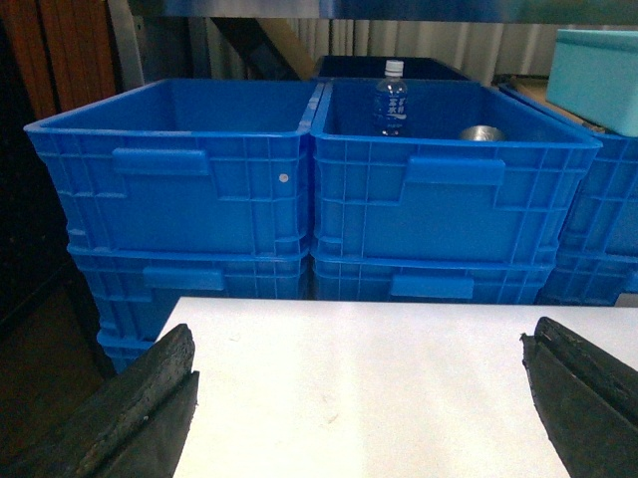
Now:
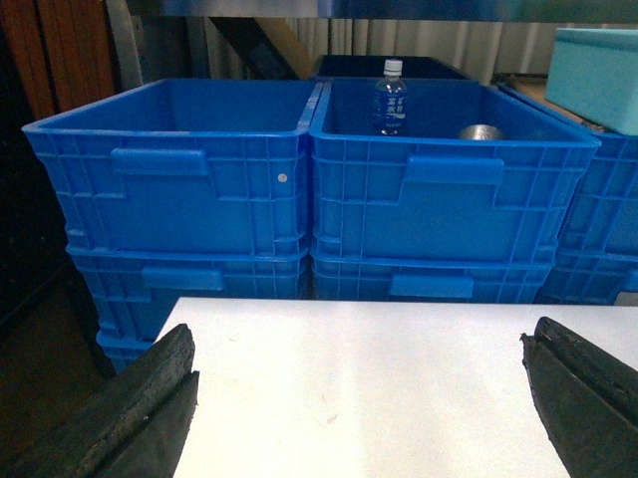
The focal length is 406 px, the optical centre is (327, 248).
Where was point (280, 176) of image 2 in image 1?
[281, 176]
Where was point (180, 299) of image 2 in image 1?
[181, 299]
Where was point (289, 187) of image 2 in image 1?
[290, 188]
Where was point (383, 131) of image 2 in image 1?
[384, 132]
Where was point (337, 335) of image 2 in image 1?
[338, 335]
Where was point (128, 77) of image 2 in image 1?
[129, 76]
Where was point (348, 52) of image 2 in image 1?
[349, 52]
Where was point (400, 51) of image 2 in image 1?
[401, 52]
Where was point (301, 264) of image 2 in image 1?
[302, 264]
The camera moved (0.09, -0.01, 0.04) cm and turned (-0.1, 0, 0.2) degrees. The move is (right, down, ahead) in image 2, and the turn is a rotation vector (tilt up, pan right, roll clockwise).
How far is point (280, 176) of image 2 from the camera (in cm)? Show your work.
In image 1: (281, 176)
Lens distortion: small
Corrected for the turn = (281, 176) rotated by (0.1, 0, -0.2) degrees = (281, 175)
Shift in x = 281 - 280 = 1 px, too small to triangulate
Estimated depth ≈ 45.6 cm
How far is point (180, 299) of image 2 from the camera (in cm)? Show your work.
In image 1: (181, 299)
Lens distortion: small
Corrected for the turn = (181, 299) rotated by (0.1, 0, -0.2) degrees = (181, 299)
Shift in x = 181 - 180 = 1 px, too small to triangulate
Estimated depth ≈ 51.9 cm
